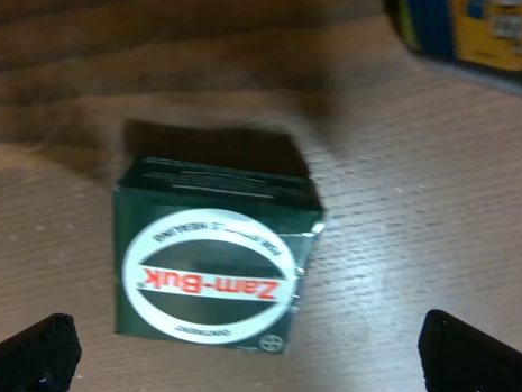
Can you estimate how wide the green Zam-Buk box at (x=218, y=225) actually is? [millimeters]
59 mm
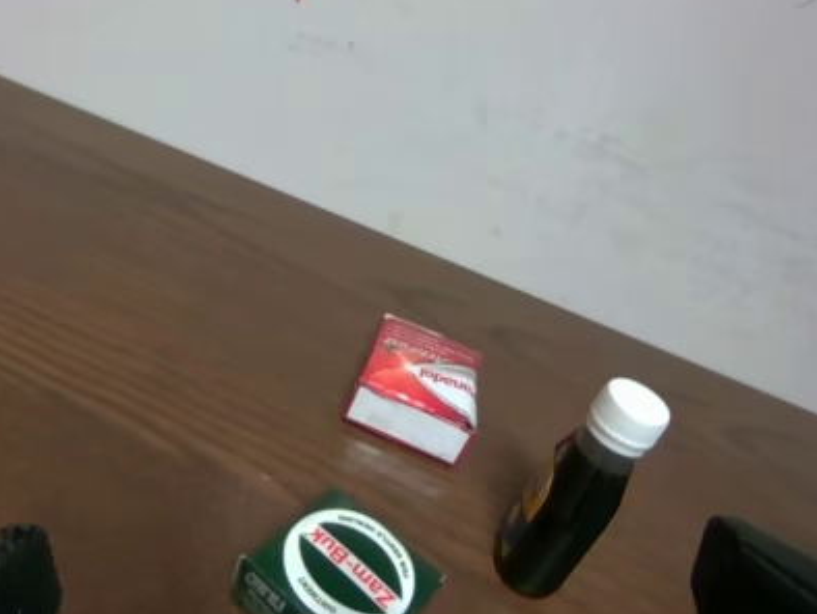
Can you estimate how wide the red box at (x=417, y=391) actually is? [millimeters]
65 mm
